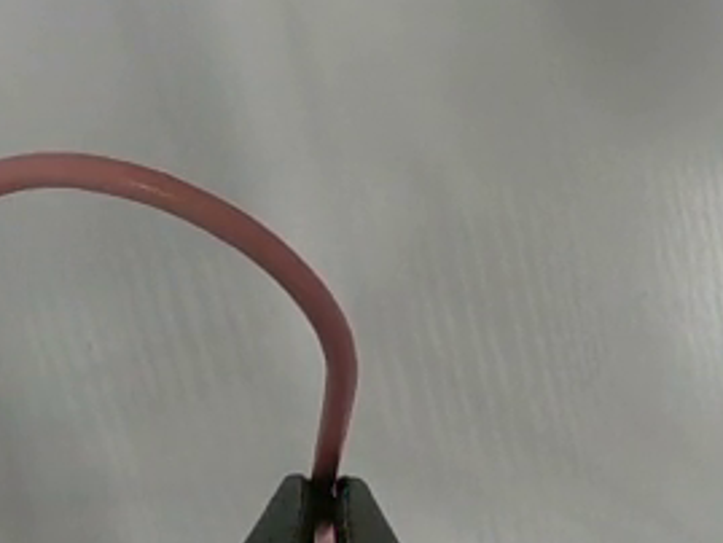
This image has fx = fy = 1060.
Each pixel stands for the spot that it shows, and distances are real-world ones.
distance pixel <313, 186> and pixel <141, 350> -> 6.3 centimeters
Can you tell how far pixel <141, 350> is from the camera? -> 27.5 centimeters
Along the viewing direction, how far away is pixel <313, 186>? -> 26.7 centimeters
